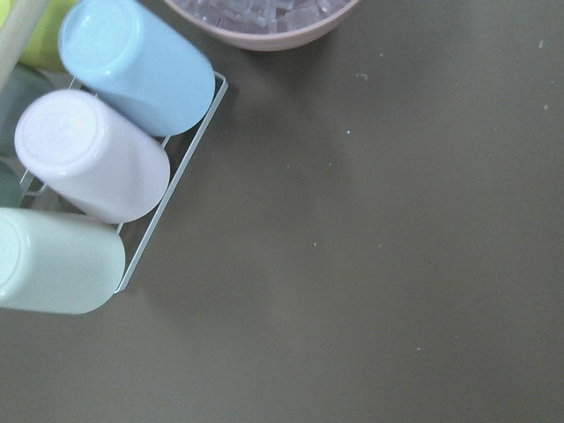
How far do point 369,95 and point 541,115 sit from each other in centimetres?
15.7

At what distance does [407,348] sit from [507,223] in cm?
14.5

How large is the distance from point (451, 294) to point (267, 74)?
26.4 centimetres

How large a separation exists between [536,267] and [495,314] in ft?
0.183

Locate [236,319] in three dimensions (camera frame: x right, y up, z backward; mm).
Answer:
(-42, -98, -380)

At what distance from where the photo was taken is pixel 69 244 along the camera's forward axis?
257mm

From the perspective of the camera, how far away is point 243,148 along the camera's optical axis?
383 millimetres

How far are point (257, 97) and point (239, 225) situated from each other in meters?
0.121

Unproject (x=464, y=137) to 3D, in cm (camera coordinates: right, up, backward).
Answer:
(16.7, 6.9, -37.4)

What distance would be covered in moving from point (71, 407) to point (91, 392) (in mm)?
24

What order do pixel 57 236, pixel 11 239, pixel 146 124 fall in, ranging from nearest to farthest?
pixel 11 239 < pixel 57 236 < pixel 146 124

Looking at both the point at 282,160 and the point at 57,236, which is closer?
the point at 57,236

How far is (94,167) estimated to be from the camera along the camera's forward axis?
0.236 meters

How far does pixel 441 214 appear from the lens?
1.227 feet

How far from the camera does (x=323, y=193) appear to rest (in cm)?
37.9

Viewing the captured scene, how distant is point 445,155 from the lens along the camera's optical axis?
0.375 metres

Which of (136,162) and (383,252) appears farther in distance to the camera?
(383,252)

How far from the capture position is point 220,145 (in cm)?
38.4

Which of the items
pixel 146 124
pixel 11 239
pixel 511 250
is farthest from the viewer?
pixel 511 250

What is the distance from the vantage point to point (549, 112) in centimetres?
37.2

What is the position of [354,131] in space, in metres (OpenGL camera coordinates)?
(0.067, 0.076, -0.379)

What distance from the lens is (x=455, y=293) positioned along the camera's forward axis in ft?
1.220
